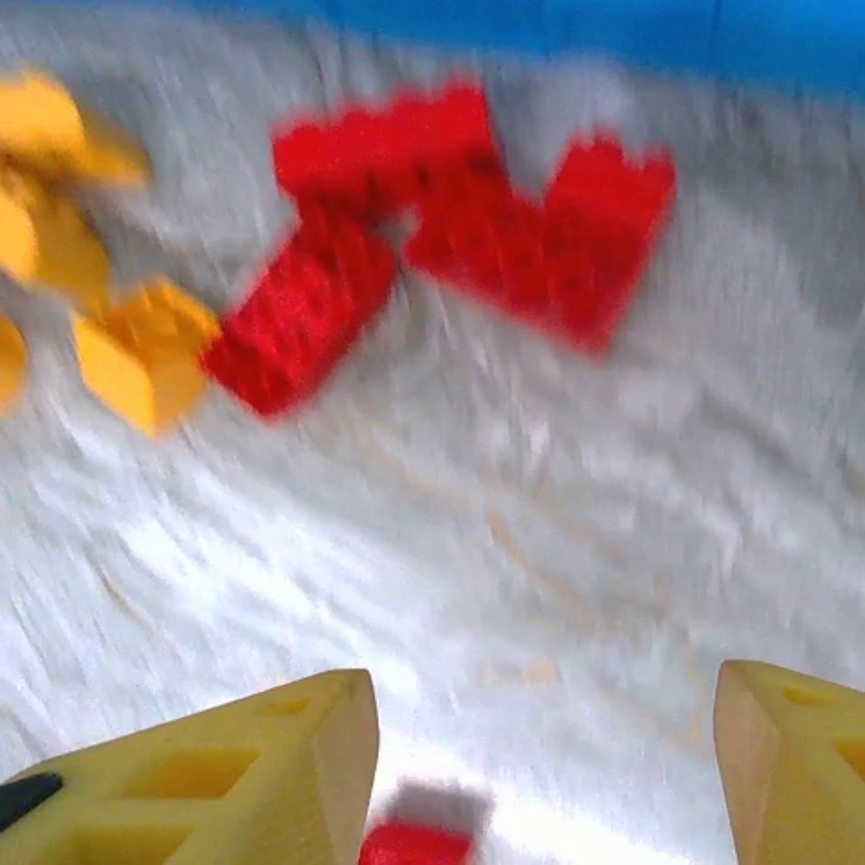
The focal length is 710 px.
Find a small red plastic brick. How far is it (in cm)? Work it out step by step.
Location: (534, 265)
Opposite edges: (422, 215), (627, 303)
Apparent size = √((627 - 422)² + (303 - 215)²) = 223 px
Actual size ≈ 6.5 cm
Distance = focal length · actual size / apparent size = 710 · 6.5 / 223 = 20.7 cm
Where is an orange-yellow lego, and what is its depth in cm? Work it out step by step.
Location: (137, 346)
Opposite edges: (102, 402), (185, 295)
Apparent size = √((185 - 102)² + (402 - 295)²) = 135 px
Actual size ≈ 4.2 cm
Distance = focal length · actual size / apparent size = 710 · 4.2 / 135 = 22.1 cm
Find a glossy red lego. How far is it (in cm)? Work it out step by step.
Location: (327, 287)
Opposite edges: (240, 398), (365, 233)
Apparent size = √((365 - 240)² + (398 - 233)²) = 207 px
Actual size ≈ 6.2 cm
Distance = focal length · actual size / apparent size = 710 · 6.2 / 207 = 21.3 cm
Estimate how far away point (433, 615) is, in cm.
21.7
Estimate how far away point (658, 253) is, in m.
0.21
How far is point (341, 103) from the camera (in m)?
0.23
